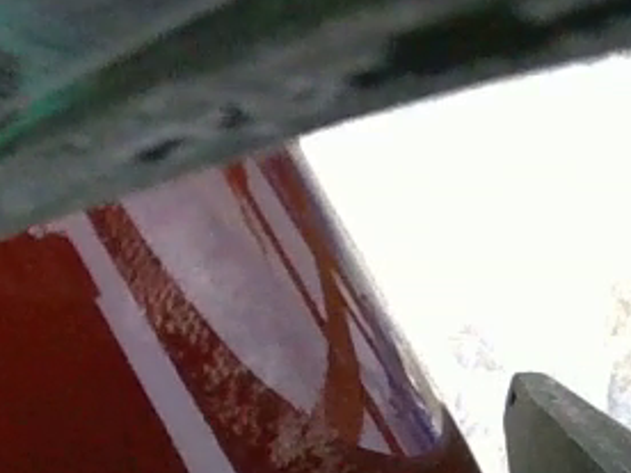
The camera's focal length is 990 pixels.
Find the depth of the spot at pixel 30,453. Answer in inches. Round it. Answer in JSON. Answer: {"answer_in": 3}
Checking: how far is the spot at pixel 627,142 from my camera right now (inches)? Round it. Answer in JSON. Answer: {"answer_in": 12}
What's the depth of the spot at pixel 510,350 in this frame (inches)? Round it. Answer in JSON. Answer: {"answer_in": 11}
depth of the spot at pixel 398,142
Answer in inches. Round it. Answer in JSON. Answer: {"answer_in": 11}
